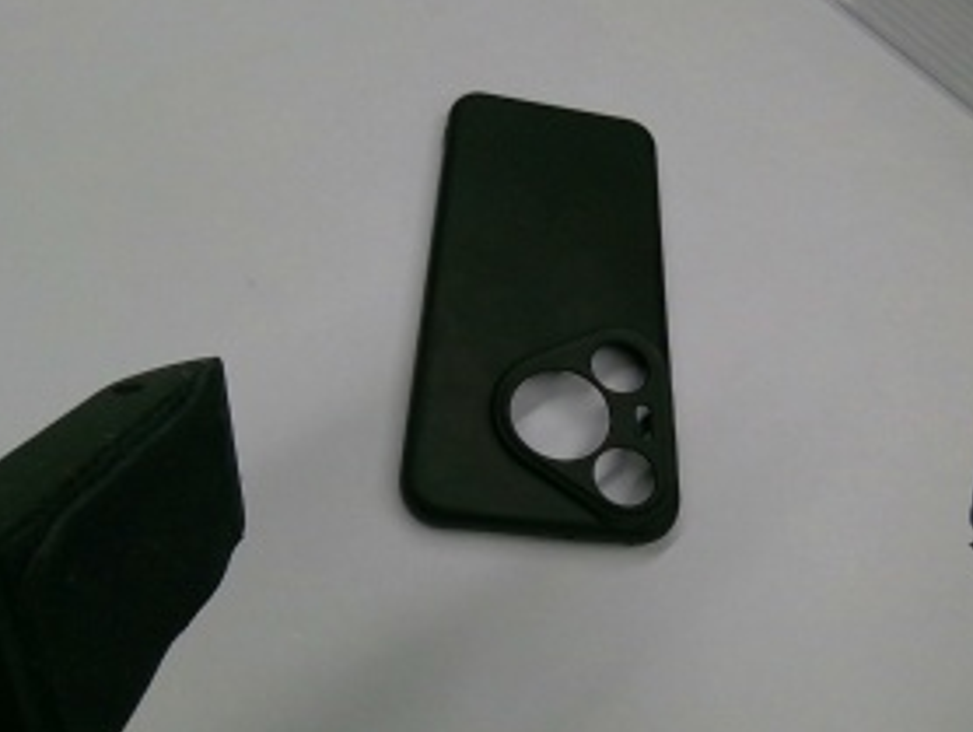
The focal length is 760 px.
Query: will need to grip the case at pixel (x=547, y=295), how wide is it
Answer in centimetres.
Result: 7.5 cm
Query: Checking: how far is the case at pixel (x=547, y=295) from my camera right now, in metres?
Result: Somewhere near 0.238 m.
